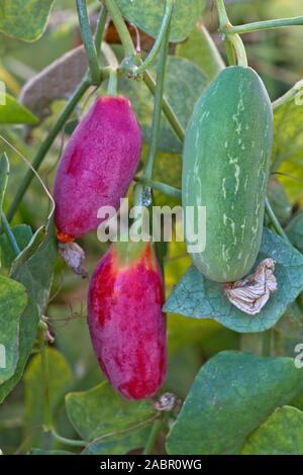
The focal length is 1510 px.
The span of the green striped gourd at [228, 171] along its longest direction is 2in.
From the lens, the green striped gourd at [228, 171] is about 15in away.
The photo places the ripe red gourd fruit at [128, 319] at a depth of 16in.
